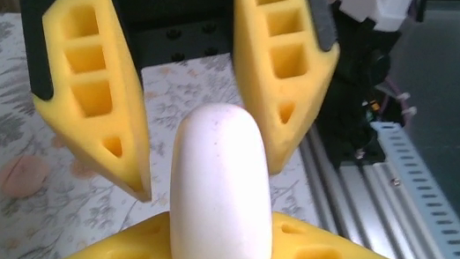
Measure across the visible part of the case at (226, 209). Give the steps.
Real span ≈ 1.9 cm
Edges: (170, 209), (270, 209)
Apparent span = 270 − 170 = 100 px
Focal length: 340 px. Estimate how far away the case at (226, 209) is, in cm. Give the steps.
Distance = focal length × real span / apparent span = 340 × 1.9 / 100 = 6.5 cm
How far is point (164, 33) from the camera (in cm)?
14.8
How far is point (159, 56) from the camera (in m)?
0.159
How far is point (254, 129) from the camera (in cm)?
7.1
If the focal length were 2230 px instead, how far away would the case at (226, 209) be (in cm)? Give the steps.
Distance = focal length × real span / apparent span = 2230 × 1.9 / 100 = 42.4 cm
